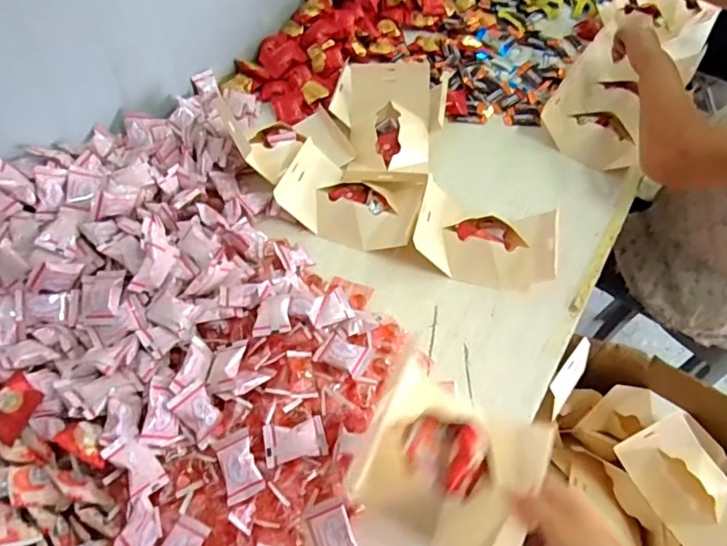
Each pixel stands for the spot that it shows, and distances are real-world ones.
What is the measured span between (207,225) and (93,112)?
0.789ft

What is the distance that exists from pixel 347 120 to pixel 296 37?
8.35 inches

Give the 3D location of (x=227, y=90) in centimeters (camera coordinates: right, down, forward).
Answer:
(-23.0, -31.0, 86.2)

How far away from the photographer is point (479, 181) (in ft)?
2.65

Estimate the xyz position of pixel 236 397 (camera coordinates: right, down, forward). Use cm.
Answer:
(-13.6, 13.3, 54.3)

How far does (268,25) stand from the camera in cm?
93.8

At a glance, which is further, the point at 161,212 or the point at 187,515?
the point at 161,212

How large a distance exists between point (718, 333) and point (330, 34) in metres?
0.88

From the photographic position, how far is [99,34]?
675mm

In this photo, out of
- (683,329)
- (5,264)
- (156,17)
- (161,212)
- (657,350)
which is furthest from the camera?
(657,350)

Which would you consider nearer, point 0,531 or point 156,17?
point 0,531

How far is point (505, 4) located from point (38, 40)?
0.87 m

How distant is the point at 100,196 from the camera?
621 millimetres

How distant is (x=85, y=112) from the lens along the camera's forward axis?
0.71m

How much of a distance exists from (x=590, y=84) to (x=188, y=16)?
27.60 inches

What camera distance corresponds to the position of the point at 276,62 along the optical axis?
89.4 cm

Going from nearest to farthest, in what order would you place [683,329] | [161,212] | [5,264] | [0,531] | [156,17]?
[0,531] < [5,264] < [161,212] < [156,17] < [683,329]

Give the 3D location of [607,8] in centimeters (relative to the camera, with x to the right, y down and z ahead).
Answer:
(50.3, -54.2, 104.6)

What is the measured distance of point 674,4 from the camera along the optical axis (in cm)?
107.5

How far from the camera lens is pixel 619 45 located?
0.87 m

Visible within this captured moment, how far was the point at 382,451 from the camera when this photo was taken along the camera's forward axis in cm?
42.4

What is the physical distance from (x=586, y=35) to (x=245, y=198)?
789 millimetres

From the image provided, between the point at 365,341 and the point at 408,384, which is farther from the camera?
the point at 365,341
